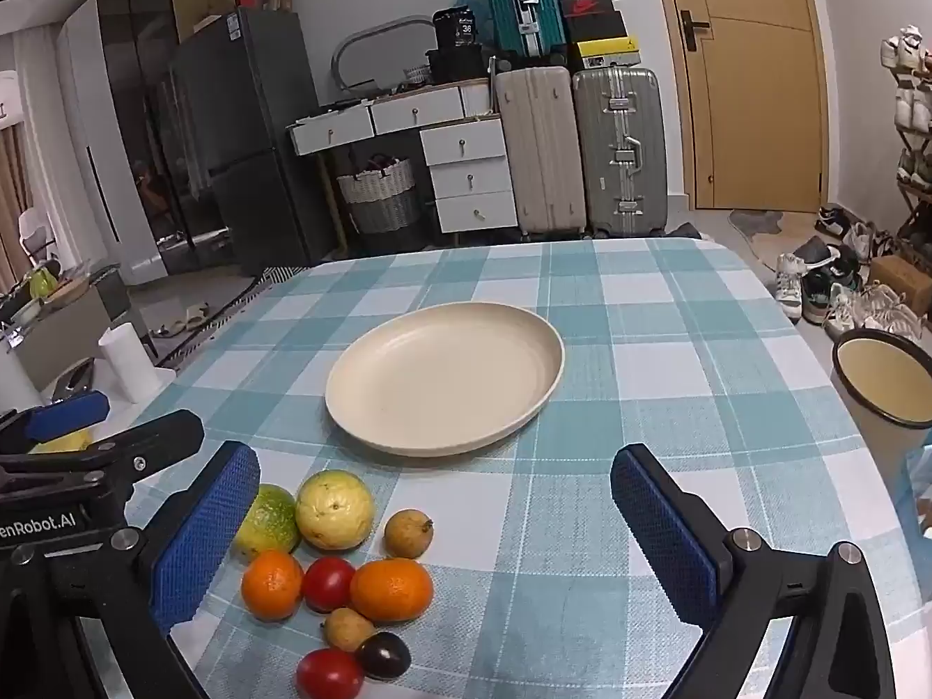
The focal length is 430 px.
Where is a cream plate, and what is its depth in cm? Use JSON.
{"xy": [448, 377], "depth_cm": 40.4}
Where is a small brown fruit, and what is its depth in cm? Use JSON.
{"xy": [409, 531], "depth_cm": 24.3}
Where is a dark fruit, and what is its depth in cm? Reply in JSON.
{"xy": [386, 657], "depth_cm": 17.2}
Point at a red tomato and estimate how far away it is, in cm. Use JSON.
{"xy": [328, 676], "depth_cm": 15.8}
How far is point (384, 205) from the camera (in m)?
2.107
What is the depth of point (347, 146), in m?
2.176
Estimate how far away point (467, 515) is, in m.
0.272
